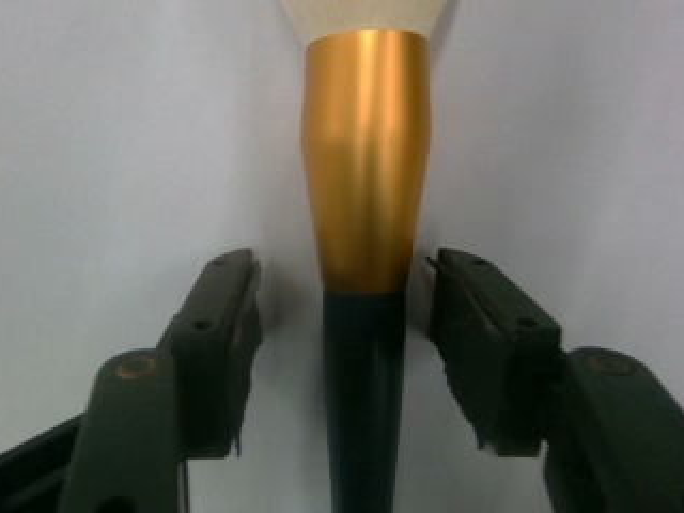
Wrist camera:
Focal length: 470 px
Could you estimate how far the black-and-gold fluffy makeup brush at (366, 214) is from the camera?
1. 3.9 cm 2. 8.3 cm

2

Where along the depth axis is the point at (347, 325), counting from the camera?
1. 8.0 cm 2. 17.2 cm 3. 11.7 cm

1

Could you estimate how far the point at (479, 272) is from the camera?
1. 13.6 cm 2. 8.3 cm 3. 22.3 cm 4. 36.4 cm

2

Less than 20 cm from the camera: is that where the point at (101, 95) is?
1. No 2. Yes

2

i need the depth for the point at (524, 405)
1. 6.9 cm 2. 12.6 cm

1

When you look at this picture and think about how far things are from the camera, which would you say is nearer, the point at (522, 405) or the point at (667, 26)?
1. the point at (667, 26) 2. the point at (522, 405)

2

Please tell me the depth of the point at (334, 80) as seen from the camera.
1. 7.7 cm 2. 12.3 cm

1

